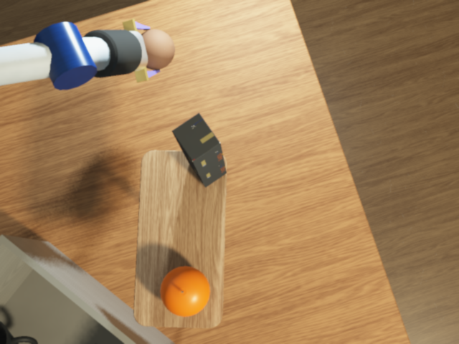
the box at [201, 149] depth estimate = 669 mm.
depth at the ball at [158, 49] = 965 mm.
closer one (the spot at pixel [35, 30], the spot at pixel [11, 288]) = The spot at pixel [11, 288].
sensor-to-spot at pixel [333, 103] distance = 1914 mm.
which nearer the spot at pixel [87, 39] vs the spot at pixel [52, 17] = The spot at pixel [87, 39].
camera depth of the spot at pixel [150, 121] = 1163 mm.
range to the spot at pixel [422, 196] = 1856 mm.
